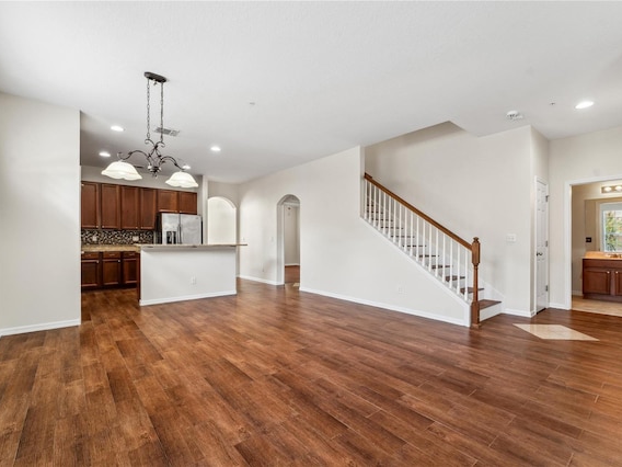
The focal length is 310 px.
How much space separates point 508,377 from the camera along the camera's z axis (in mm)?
2523

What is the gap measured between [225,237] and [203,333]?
721 cm

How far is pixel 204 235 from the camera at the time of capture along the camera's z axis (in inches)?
335

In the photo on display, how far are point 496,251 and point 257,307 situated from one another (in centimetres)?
400

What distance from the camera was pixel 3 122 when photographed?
12.1 ft

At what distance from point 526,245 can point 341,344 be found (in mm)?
3256

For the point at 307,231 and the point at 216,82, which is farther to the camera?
the point at 307,231

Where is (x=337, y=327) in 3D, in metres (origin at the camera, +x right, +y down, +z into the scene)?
(0.36, 1.24, 4.03)

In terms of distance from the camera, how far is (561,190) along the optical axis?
196 inches

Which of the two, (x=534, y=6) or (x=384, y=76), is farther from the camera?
(x=384, y=76)

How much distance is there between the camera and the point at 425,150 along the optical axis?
18.7 ft

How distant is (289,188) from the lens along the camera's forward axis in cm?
740

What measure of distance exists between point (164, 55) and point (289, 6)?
4.40 feet

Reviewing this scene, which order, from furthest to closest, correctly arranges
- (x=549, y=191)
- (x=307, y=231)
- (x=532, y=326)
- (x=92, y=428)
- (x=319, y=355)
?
(x=307, y=231)
(x=549, y=191)
(x=532, y=326)
(x=319, y=355)
(x=92, y=428)

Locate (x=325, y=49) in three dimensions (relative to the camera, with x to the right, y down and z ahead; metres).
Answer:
(0.13, -1.63, 2.71)

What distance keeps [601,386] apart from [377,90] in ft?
11.2

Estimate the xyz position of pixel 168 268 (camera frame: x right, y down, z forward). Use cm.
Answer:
(-257, 62, 559)

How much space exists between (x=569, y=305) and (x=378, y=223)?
337 centimetres

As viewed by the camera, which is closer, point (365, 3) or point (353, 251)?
point (365, 3)

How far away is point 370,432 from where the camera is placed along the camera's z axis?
1.84m

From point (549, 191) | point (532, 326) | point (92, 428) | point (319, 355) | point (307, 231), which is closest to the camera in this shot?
point (92, 428)

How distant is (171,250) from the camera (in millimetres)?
5578

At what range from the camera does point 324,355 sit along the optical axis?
3.05m
